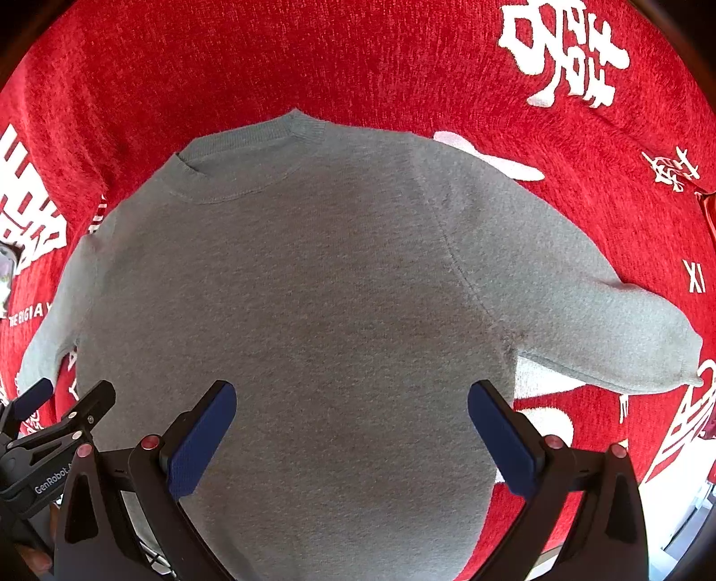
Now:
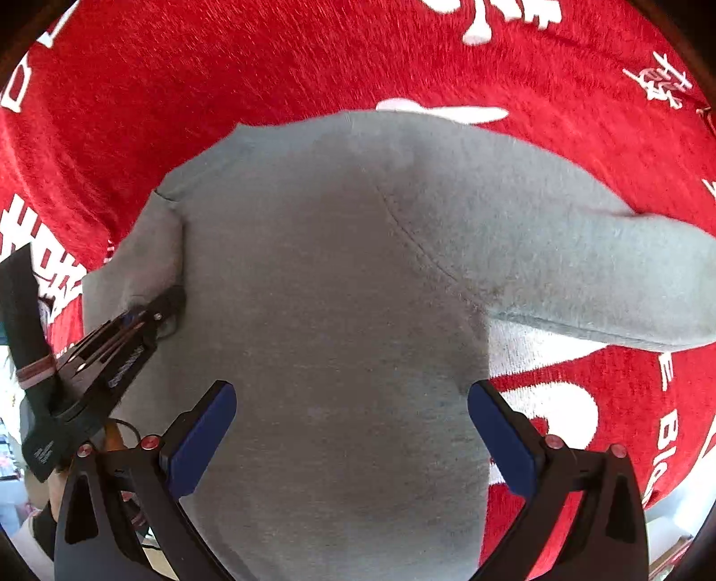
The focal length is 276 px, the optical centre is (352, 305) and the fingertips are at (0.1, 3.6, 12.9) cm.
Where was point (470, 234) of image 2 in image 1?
[509, 285]
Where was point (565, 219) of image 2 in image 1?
[576, 285]
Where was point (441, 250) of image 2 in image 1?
[486, 294]
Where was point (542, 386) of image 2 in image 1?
[539, 409]
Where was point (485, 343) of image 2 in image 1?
[514, 375]
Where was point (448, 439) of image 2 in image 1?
[472, 446]
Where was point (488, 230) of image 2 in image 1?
[522, 284]
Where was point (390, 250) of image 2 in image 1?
[445, 284]
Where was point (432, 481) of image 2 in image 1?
[454, 481]
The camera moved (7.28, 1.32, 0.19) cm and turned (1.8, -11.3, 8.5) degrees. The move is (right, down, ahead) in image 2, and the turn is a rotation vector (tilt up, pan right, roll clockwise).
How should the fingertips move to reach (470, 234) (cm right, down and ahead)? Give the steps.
Same point in image 1: (509, 285)
Lens distortion: too large to triangulate
Depth by eye ~ 14.8 cm
Right of the camera ~ 6.9 cm
Down from the camera ~ -4.1 cm
From the fingertips = (right, down, depth) - fingertips = (6.9, -4.1, 14.8) - (0.1, 3.6, 12.9) = (6.8, -7.7, 1.9) cm
Between the fingers? no
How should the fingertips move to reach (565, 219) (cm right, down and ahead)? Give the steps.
Same point in image 1: (576, 285)
Lens distortion: too large to triangulate
Depth by eye ~ 13.2 cm
Right of the camera ~ 13.8 cm
Down from the camera ~ -5.5 cm
From the fingertips = (right, down, depth) - fingertips = (13.8, -5.5, 13.2) - (0.1, 3.6, 12.9) = (13.7, -9.1, 0.3) cm
Between the fingers? no
